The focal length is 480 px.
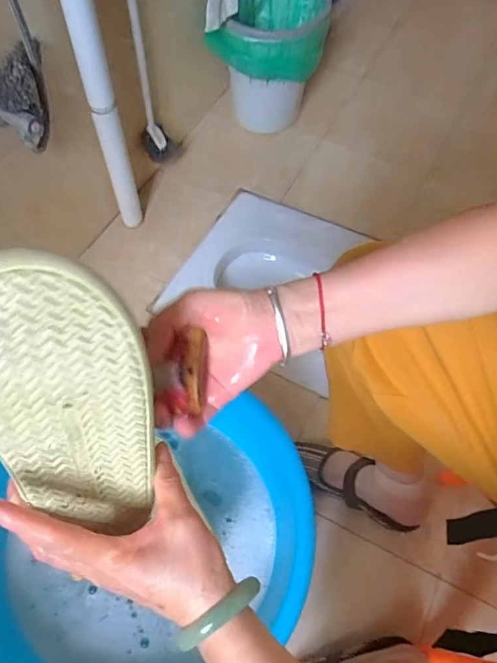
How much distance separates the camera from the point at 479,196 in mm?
1389

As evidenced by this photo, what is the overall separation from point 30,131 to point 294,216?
1.961 feet

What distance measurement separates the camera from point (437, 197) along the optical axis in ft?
4.48

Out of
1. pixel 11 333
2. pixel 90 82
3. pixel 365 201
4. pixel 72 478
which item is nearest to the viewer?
pixel 11 333

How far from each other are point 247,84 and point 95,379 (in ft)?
3.61

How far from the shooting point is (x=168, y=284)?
3.495ft

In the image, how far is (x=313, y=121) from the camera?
1.42m

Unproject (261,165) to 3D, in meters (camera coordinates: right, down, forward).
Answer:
(0.032, -0.416, 1.267)

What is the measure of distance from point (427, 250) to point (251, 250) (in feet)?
2.62

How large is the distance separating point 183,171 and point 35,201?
0.45m

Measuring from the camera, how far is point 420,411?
1.683 feet

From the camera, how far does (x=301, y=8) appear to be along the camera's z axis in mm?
1232

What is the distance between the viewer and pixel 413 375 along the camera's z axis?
1.649ft

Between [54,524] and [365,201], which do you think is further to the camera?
[365,201]

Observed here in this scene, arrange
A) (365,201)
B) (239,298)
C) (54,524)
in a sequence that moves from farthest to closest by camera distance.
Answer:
(365,201) > (239,298) > (54,524)

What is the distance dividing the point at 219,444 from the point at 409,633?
414 millimetres

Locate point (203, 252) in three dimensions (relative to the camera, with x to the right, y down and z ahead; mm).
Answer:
(-104, -175, 1119)

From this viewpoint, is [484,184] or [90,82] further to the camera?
[484,184]

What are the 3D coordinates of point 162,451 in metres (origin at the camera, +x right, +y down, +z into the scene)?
(-0.063, 0.088, 0.342)

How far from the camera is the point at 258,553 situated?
70.2cm

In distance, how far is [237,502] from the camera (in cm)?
74.8

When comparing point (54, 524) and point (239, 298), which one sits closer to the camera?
point (54, 524)

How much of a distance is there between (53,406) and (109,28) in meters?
0.87
